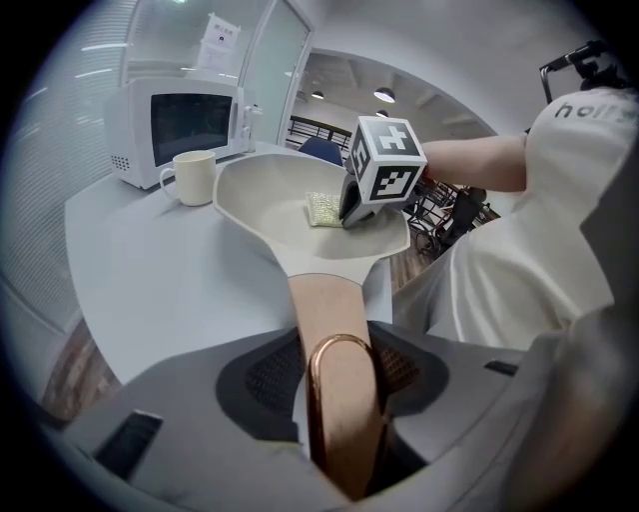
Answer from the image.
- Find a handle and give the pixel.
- <329, 309>
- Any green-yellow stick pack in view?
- no
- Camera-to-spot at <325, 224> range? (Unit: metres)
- 0.290 metres
